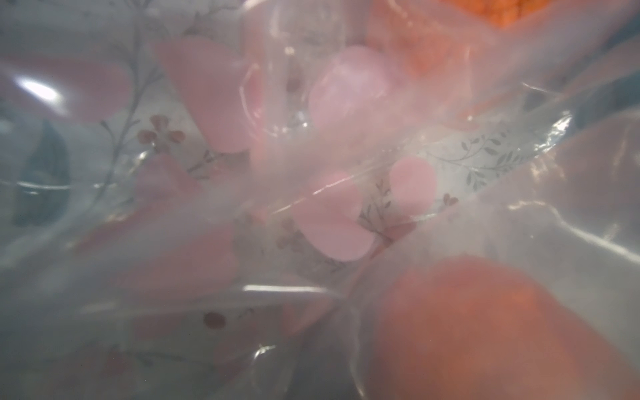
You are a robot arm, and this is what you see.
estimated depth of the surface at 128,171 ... 8.0cm
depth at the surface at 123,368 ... 7.5cm
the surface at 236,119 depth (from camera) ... 9.2cm
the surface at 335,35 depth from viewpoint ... 10.8cm
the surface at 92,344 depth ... 7.3cm
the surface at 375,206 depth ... 11.3cm
